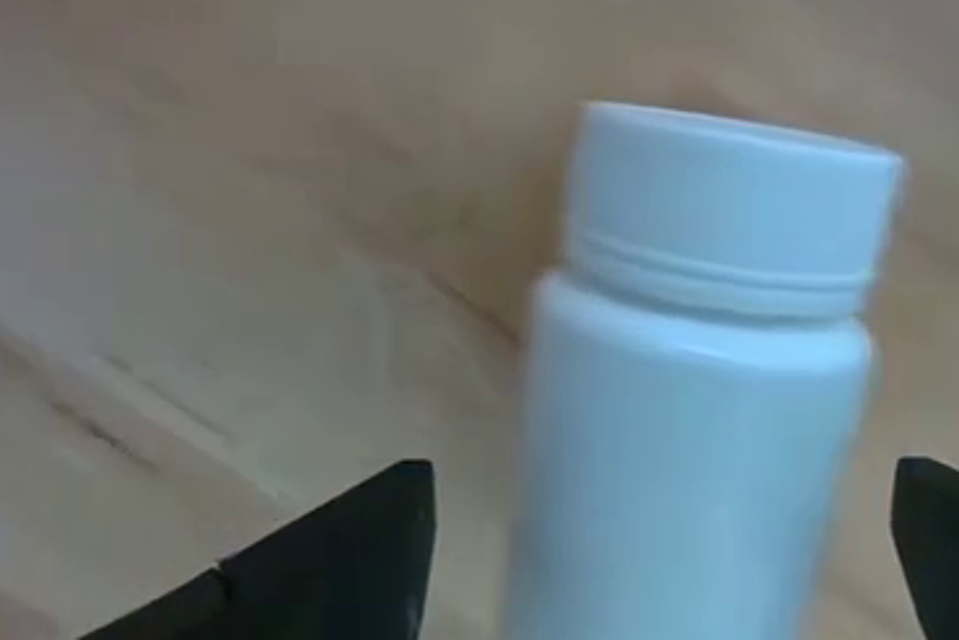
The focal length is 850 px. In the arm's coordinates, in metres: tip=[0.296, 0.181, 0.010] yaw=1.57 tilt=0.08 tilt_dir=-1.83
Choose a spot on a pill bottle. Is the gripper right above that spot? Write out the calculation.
Pill bottle: at (693, 457)
Going straight down, the gripper lands at: (684, 504)
Offset right in the picture ≈ 0.001 m
Offset up in the picture ≈ 0.015 m
Picture right, in the arm's axes = (cos(yaw), sin(yaw)) = (cos(1.57), sin(1.57)) = (0.001, 1.000)
Picture up, in the arm's axes = (-sin(yaw), cos(yaw)) = (-1.000, 0.001)
Move = offset right × picture right + offset up × picture up = 0.001 × (0.001, 1.000) + 0.015 × (-1.000, 0.001) = (-0.015, 0.001) m
Goal = tip + move = (0.296, 0.181) + (-0.015, 0.001) = (0.281, 0.182) m
Length of the move = √((-0.015)² + 0.001²) = 0.015 m
Lined up (within 0.02 m)? 0.015 < 0.02, so yes
